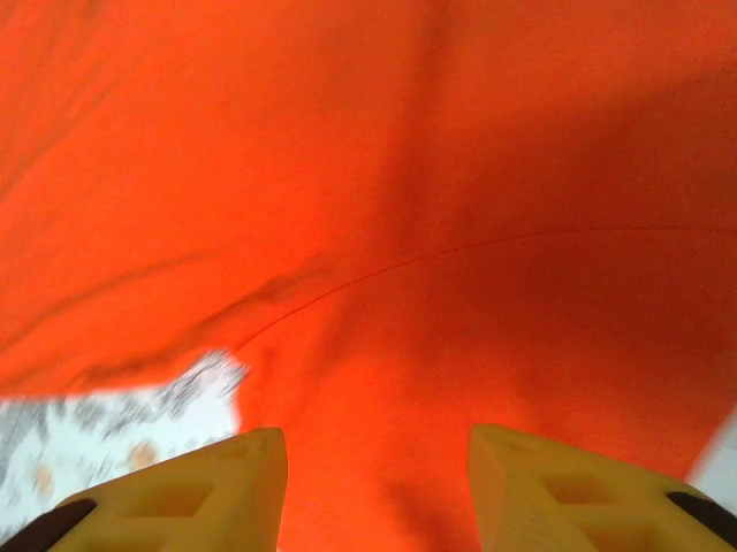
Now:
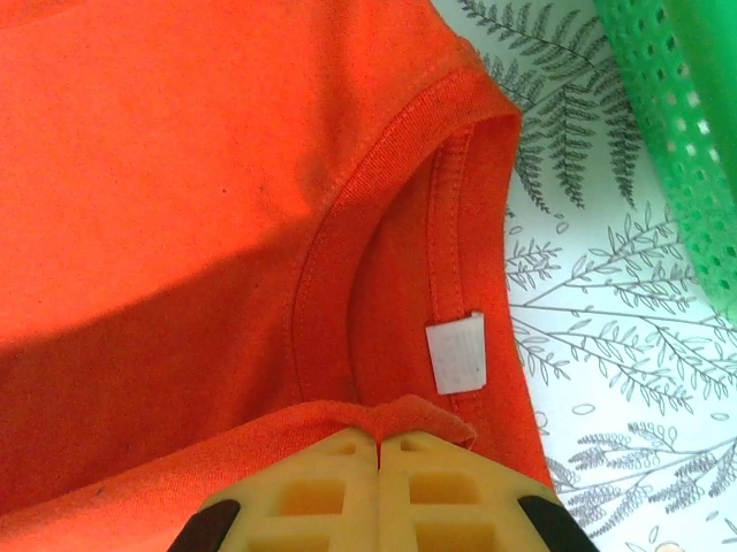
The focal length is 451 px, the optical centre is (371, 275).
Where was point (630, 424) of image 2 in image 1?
out of view
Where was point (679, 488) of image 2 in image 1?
out of view
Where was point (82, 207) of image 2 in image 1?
out of view
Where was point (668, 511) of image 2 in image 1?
out of view
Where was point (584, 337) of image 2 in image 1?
out of view
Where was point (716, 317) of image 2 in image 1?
out of view
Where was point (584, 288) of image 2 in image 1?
out of view
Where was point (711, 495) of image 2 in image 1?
out of view
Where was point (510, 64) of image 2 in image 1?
out of view
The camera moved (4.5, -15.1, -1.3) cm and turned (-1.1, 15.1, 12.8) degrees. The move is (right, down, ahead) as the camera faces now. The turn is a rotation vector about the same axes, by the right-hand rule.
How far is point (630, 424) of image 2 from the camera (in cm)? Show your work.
Match in image 1: out of view, so can't triangulate
Depth by eye ≈ 16.4 cm
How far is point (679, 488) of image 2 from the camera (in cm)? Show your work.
Match in image 1: out of view, so can't triangulate
Depth by eye ≈ 16.2 cm
